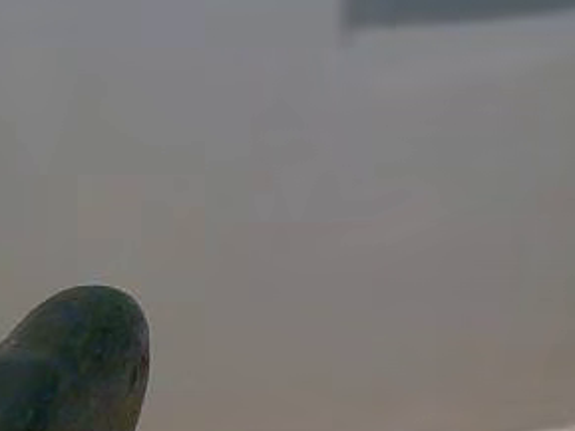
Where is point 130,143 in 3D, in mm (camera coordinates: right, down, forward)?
(-93, -42, 495)

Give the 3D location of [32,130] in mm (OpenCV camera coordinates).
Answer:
(-143, -48, 473)

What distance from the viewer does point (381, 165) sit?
1.823 ft

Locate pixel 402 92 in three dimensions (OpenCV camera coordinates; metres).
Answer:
(0.074, -0.078, 0.522)

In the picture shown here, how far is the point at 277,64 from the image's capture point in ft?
1.594

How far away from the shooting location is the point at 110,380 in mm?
87

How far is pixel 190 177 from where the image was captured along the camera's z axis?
519 mm

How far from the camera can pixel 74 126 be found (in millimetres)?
479

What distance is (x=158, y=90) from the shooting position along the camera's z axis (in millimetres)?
477

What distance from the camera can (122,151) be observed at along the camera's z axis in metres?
0.496

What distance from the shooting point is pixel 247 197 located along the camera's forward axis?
54.2 cm

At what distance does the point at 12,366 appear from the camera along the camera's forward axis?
77mm
